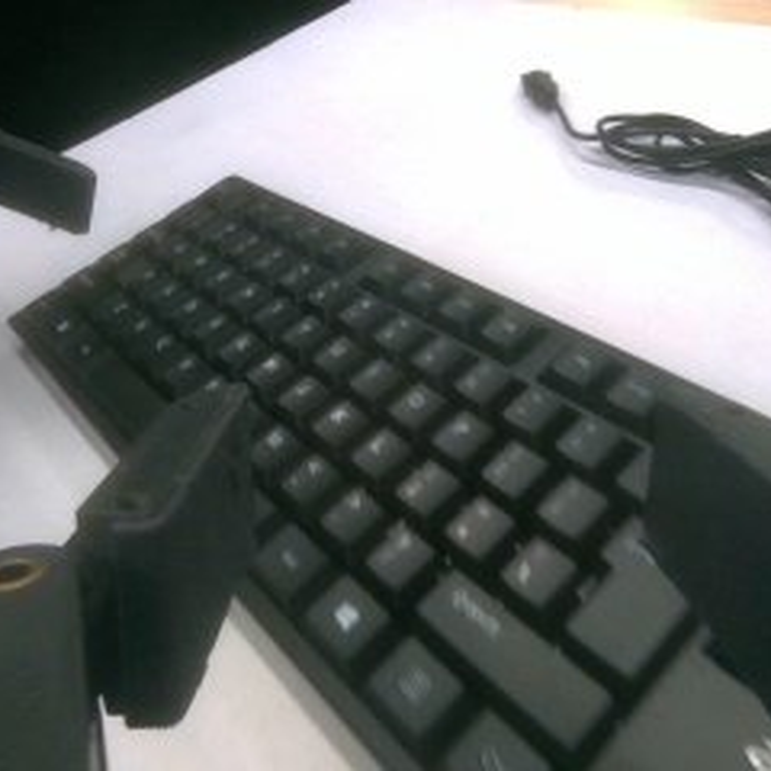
Going by the picture, should the Shift key near (541, 685) be shifted right or left to make it more off-centre?
right

To move the Shift key near (541, 685) farther from the frame's centre, would a right or left pan of the camera help?
left

